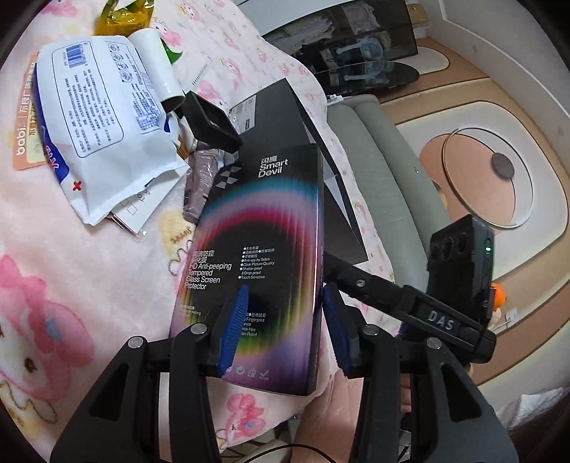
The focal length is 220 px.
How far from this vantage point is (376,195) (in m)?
1.048

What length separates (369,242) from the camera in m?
0.785

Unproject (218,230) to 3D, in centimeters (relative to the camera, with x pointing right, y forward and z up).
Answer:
(-4.9, 16.0, 0.2)

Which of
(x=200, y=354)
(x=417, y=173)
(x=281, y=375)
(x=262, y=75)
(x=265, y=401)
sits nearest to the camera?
(x=200, y=354)

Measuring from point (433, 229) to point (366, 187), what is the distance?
1.371ft

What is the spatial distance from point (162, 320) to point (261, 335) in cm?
7.2

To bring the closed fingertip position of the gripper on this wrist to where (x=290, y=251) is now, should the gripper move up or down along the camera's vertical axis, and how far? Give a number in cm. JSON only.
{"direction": "up", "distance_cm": 2.4}

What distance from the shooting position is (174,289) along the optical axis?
0.140m

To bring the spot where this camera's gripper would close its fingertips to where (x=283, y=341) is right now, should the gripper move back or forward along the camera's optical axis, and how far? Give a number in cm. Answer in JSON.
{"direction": "back", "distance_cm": 3.1}

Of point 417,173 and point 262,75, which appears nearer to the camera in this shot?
point 262,75

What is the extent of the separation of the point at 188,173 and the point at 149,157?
0.068 meters

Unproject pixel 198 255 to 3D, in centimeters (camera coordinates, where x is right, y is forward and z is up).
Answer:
(-6.3, 15.5, -1.8)

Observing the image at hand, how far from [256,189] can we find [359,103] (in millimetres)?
1635

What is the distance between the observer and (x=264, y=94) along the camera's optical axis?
276 mm

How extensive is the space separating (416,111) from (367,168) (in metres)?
0.812

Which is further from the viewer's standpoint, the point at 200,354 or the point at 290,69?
the point at 290,69

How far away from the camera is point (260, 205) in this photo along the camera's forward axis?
0.156 metres

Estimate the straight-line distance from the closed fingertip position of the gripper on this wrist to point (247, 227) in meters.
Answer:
0.049

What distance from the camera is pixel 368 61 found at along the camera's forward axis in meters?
1.585

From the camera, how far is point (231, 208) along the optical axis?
168 mm

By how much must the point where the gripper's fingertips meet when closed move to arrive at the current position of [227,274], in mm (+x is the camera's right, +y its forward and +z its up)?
(-35, 4, 8)

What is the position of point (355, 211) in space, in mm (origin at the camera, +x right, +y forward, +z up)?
(290, 839, 82)

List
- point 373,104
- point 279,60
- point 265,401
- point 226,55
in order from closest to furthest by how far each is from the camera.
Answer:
1. point 265,401
2. point 226,55
3. point 279,60
4. point 373,104

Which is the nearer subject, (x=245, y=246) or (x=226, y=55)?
(x=245, y=246)

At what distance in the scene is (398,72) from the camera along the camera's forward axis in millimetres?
1371

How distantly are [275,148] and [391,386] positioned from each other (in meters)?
0.214

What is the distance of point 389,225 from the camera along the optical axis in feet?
3.189
